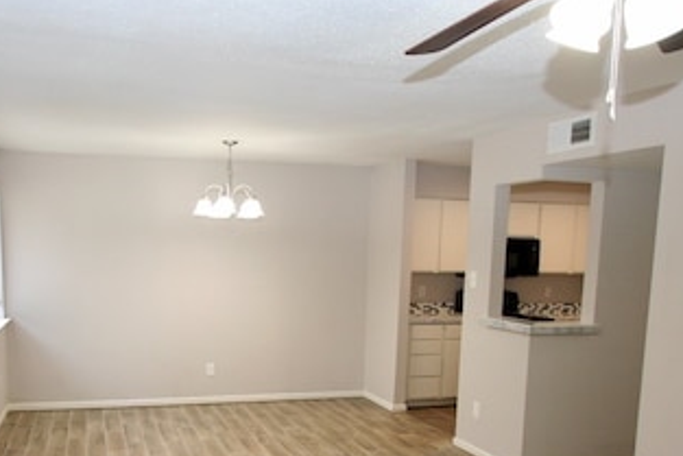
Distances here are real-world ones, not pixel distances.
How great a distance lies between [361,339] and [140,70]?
428 cm

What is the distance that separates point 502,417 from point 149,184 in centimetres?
384

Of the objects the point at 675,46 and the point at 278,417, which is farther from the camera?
the point at 278,417

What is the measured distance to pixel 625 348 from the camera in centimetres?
446

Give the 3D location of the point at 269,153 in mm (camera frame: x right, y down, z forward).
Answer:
(-726, -670, 5563)

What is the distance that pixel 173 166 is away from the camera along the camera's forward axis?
5715 millimetres

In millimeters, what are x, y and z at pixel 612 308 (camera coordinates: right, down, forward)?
(1877, 619, 4424)

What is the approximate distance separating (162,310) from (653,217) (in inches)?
167

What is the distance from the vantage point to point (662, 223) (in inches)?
138

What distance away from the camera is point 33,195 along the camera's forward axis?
5165mm

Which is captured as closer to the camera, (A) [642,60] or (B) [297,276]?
(A) [642,60]

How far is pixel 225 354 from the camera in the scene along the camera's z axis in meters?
5.84

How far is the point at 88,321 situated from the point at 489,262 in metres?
3.73

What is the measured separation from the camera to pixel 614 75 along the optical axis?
1.36m

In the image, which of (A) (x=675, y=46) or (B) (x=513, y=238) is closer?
(A) (x=675, y=46)

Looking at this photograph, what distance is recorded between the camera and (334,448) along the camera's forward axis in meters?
4.58

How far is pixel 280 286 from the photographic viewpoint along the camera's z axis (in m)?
6.12

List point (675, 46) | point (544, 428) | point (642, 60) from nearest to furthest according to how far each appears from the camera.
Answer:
point (675, 46)
point (642, 60)
point (544, 428)

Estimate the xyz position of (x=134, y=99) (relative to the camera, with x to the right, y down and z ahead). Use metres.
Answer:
(-1.25, -0.75, 3.40)

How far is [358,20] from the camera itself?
7.83 feet

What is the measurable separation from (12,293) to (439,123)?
4073mm

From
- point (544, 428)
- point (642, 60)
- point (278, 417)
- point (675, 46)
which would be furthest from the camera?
point (278, 417)

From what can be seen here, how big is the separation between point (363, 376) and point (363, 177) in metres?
2.20
